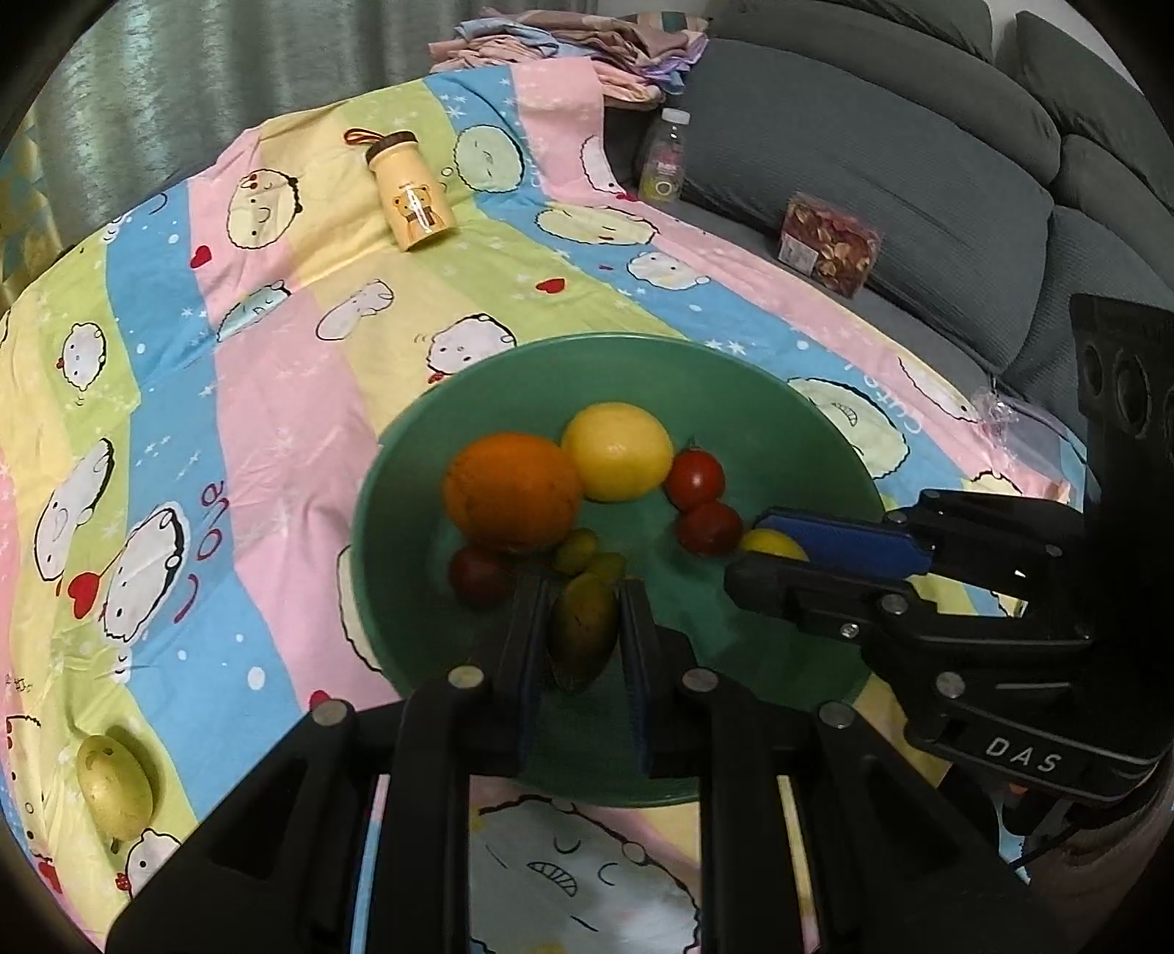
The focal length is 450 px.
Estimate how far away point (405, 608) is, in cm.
15.4
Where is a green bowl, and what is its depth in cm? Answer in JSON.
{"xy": [780, 452], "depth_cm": 21.2}
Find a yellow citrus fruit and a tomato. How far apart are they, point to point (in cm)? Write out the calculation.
Yellow citrus fruit: pixel (621, 452), depth ~ 21.7 cm
Tomato: pixel (695, 481), depth ~ 23.0 cm
Difference in the image plane ~ 4.2 cm
Depth difference = 23.0 - 21.7 = 1.3 cm
Straight-line distance = sqrt(difference in the image plane**2 + depth difference**2) = sqrt(4.2**2 + 1.3**2) = 4.4 cm
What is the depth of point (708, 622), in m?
0.20
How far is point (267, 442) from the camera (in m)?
0.25
